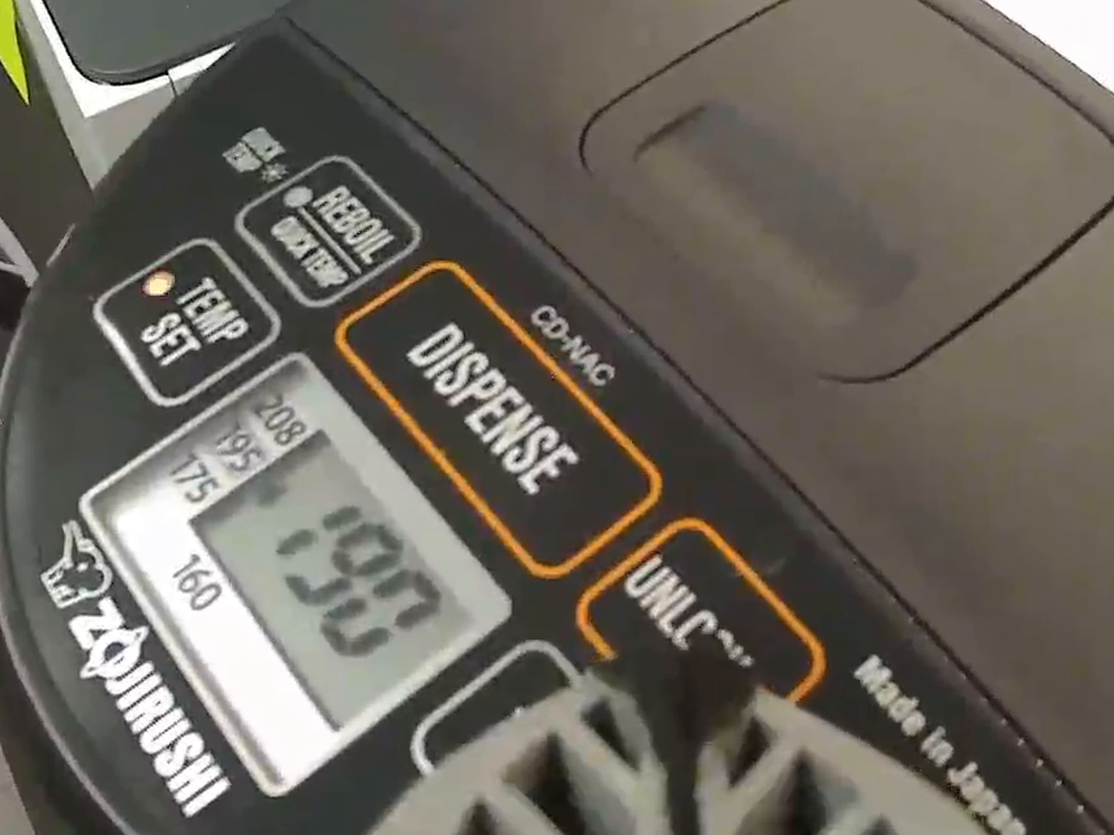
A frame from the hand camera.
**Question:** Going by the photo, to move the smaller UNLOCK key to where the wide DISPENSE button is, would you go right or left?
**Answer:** Left.

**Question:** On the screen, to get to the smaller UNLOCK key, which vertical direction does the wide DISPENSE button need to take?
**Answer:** Down.

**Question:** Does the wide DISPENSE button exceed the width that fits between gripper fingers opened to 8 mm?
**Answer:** Yes.

